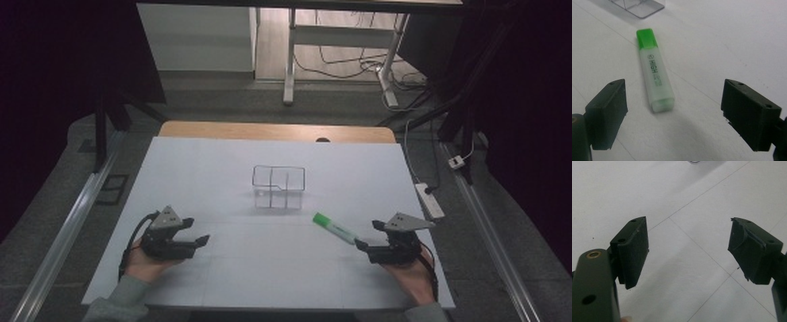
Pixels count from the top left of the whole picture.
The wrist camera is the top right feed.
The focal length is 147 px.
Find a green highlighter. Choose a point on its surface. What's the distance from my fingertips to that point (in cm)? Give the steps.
Where the fingertips would meet: at (672, 89), depth ≈ 11.2 cm
Green highlighter: at (655, 70), depth ≈ 15.9 cm
Forward = object depth − fingertip depth = 15.9 − 11.2 = 4.7 cm
Right of the fingertips ≈ -1.5 cm
Down from the fingertips ≈ -1.7 cm
Straight-line distance = √(forward² + right² + down²) = √(4.7² + (-1.5)² + (-1.7)²) = 5.2 cm
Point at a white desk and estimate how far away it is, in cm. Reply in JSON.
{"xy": [726, 40], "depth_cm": 21.1}
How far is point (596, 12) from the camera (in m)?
0.253
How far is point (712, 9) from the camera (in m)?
0.260
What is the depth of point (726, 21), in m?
0.238
